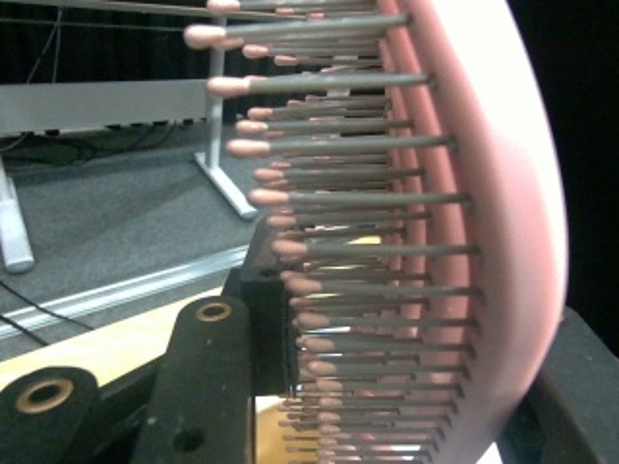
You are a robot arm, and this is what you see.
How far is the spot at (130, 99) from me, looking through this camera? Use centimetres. 149.1 cm
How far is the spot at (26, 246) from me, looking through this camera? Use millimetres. 1233 mm
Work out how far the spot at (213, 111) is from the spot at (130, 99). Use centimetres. 29.7 cm
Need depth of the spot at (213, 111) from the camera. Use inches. 64.1 in
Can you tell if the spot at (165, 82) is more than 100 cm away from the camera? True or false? true
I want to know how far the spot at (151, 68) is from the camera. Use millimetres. 1581 mm
